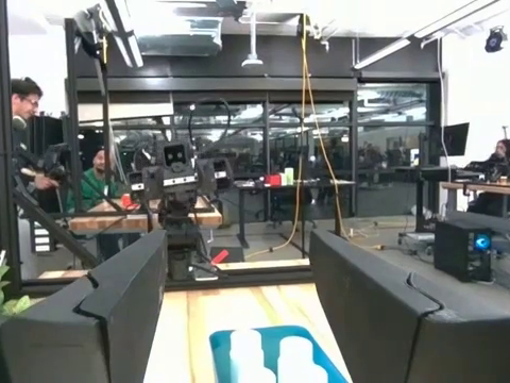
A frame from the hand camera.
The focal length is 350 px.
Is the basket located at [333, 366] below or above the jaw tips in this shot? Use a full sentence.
In the shot, the basket located at [333, 366] is below the jaw tips.
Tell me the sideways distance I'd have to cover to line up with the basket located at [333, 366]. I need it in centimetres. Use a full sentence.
The horizontal offset in the image from the tool tip to the basket located at [333, 366] is 11 cm right.
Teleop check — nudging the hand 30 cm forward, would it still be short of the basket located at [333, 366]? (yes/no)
No
